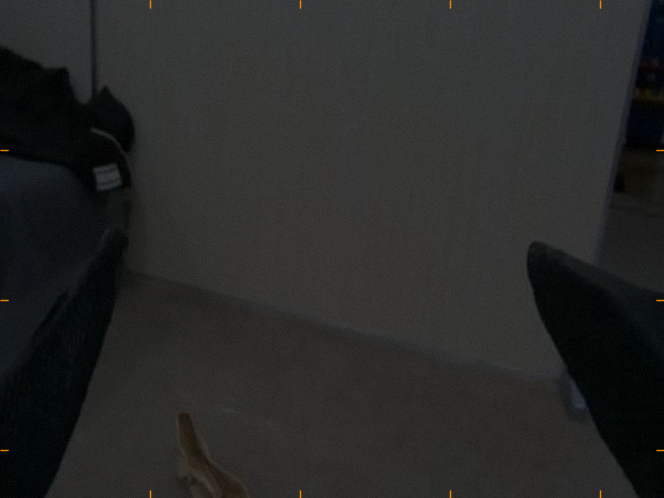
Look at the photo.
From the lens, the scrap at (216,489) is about 68.4 centimetres away.
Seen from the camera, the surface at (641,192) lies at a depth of 379.3 centimetres.
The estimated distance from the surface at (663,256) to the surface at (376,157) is 180.4 centimetres.
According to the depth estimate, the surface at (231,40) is 120.2 centimetres from the camera.
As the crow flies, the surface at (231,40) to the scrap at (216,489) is 84.4 centimetres.
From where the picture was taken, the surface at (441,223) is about 119.2 centimetres away.
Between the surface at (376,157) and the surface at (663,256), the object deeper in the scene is the surface at (663,256).
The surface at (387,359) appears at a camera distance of 118.3 centimetres.
